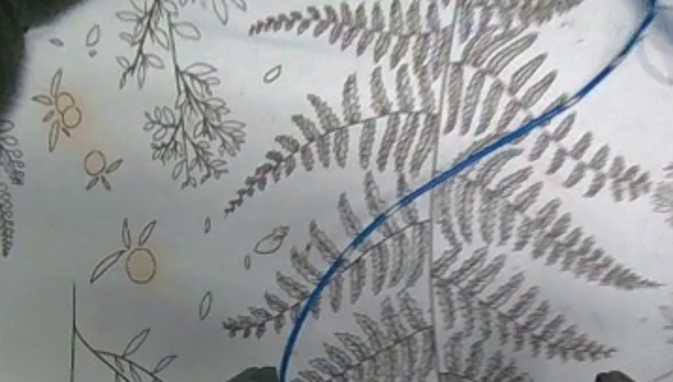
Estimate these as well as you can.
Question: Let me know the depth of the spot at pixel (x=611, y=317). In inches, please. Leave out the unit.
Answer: 7.0

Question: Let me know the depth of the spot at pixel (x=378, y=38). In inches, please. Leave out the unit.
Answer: 7.6

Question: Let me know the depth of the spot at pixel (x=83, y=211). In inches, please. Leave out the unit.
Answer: 8.3

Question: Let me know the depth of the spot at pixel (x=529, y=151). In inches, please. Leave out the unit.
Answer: 7.3

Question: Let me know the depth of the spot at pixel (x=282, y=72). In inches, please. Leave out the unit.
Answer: 7.9

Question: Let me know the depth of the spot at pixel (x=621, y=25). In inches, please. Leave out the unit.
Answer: 7.1

